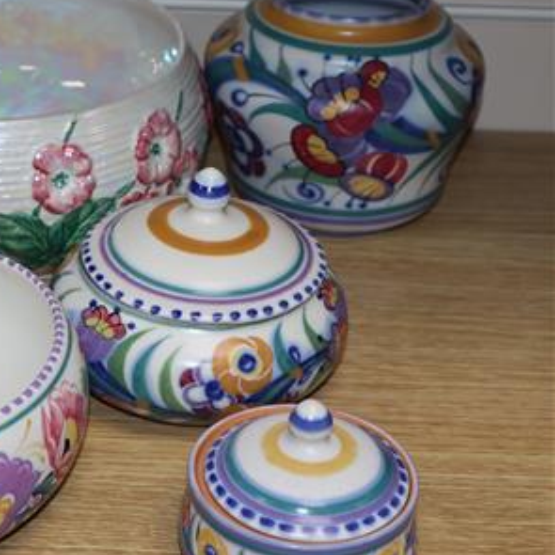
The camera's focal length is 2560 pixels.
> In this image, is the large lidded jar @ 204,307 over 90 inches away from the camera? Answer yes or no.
No
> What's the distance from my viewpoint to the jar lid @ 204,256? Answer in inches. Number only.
47.1
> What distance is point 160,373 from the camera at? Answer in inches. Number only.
47.0
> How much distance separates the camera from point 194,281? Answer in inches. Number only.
46.8
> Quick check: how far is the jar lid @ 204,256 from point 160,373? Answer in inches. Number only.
2.3
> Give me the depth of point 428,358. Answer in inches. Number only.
50.9
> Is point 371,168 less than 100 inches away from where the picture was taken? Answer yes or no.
Yes
